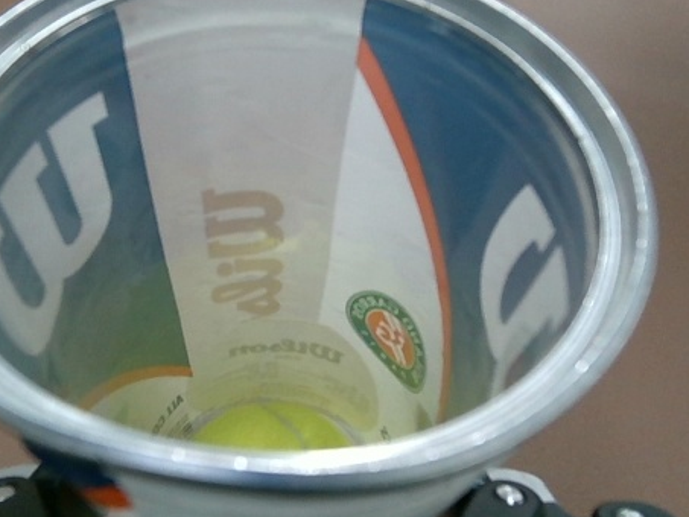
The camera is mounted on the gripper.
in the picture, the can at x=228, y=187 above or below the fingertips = above
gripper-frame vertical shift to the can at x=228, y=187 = up by 3 inches
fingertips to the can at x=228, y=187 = 3 inches
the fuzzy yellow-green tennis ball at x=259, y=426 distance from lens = 9 inches
